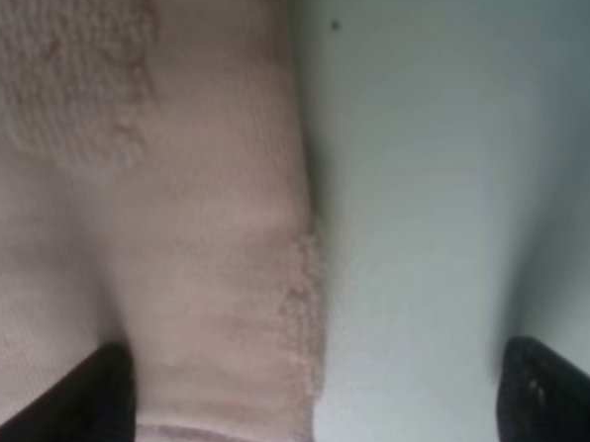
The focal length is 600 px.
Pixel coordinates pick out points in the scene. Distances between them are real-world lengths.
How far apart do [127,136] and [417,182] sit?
5.2 cm

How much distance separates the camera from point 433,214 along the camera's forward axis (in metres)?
0.111

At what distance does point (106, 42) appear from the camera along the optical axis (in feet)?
0.318

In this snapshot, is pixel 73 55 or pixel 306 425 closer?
pixel 73 55

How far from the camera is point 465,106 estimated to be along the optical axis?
4.16 inches

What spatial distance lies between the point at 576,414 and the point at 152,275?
7.3 centimetres

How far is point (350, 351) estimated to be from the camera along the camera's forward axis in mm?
121

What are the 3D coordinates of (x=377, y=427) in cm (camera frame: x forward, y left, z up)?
(12.8, -1.7, -4.3)

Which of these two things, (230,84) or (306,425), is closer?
(230,84)

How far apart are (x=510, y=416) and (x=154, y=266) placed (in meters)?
0.069

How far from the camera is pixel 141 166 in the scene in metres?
0.105

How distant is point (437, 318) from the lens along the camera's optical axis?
0.119 metres

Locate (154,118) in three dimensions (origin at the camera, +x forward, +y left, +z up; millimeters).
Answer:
(101, 24, 17)

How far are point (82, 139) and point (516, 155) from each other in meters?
0.076

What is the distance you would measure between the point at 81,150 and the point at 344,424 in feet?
0.249

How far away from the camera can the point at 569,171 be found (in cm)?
11.0

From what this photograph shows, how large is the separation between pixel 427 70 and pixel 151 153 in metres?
0.049

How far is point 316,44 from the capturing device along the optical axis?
10.1cm

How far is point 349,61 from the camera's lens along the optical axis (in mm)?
103

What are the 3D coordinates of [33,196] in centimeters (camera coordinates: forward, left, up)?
(10.8, 4.7, 0.4)
